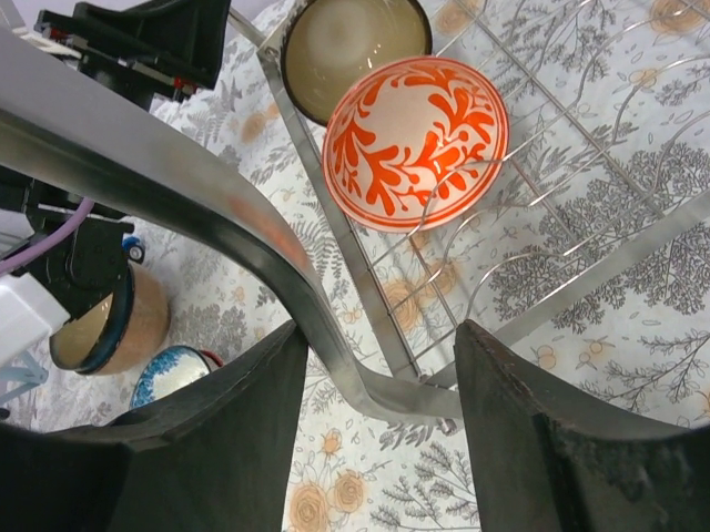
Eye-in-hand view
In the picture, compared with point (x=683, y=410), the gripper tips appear higher.
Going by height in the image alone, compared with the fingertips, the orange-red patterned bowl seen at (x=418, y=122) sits higher.
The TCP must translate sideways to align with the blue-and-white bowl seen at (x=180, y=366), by 17.7cm left.
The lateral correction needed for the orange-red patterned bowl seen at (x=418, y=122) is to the right.
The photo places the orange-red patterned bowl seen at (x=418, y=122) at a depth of 30.0cm.
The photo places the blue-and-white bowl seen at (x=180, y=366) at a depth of 41.8cm.
